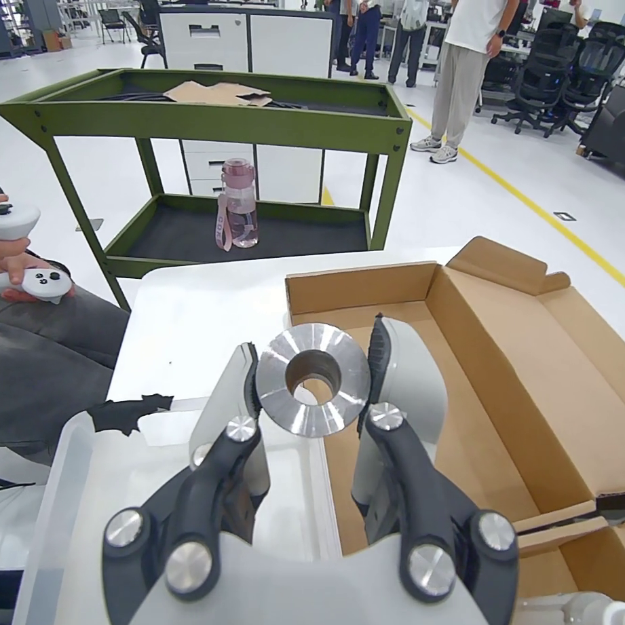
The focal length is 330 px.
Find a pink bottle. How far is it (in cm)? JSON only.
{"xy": [237, 175], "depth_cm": 76.5}
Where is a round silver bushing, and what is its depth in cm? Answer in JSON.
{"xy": [334, 354], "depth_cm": 11.4}
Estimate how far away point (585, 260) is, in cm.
170.9
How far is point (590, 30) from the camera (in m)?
2.578
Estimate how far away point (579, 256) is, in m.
1.732
